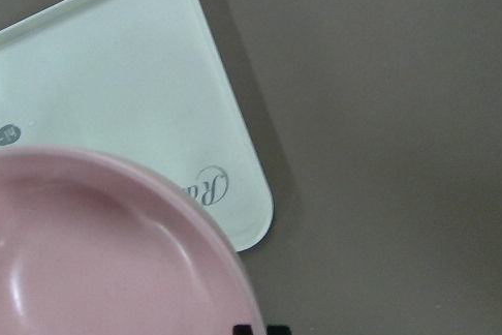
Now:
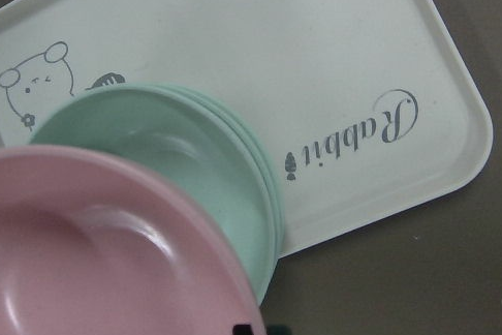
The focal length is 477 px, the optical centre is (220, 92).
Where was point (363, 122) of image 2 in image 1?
[189, 187]
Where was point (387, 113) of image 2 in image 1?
[206, 183]
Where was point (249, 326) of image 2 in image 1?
on the gripper
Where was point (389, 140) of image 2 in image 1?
[207, 203]
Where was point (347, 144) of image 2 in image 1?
hidden
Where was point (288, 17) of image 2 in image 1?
[140, 99]
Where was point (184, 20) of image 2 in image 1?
[65, 91]
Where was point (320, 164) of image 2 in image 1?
hidden
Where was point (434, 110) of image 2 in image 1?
[238, 185]
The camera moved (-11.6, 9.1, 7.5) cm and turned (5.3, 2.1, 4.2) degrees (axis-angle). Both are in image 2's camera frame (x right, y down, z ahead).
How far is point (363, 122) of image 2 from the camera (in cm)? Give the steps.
In image 1: (189, 187)
Lens distortion: small
Without the rotation = (189, 187) rotated by (-5.3, -2.1, -4.2) degrees = (179, 237)
Shift in x = 179 - 363 = -184 px
Pixels from centre = 179 - 220 = -41 px
Depth = (focal length * move right - pixels from centre * move ahead) / shift = (477 * (-11.6) - (-41) * 7.5) / (-184) = (-5533.2 - (-307.5)) / (-184) = -5225.7 / (-184) = 28.4 cm
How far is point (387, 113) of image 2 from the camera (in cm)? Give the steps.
In image 1: (206, 183)
Lens distortion: small
Without the rotation = (206, 183) rotated by (-5.3, -2.1, -4.2) degrees = (196, 231)
Shift in x = 196 - 387 = -191 px
Pixels from centre = 196 - 220 = -24 px
Depth = (focal length * move right - pixels from centre * move ahead) / shift = (477 * (-11.6) - (-24) * 7.5) / (-191) = (-5533.2 - (-180)) / (-191) = -5353.2 / (-191) = 28.0 cm
